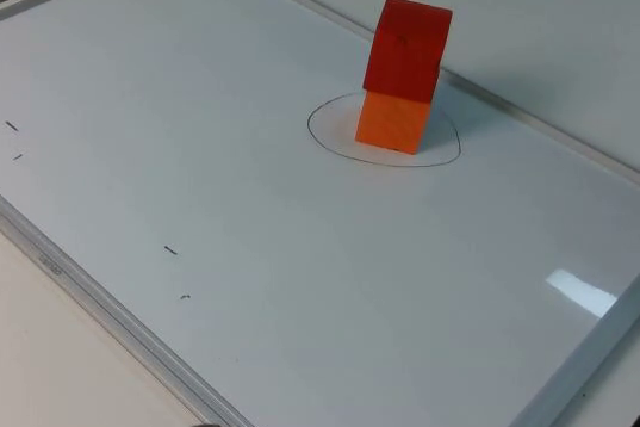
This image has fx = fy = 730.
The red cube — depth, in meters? 0.516
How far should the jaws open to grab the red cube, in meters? 0.047
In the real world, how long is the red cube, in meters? 0.067
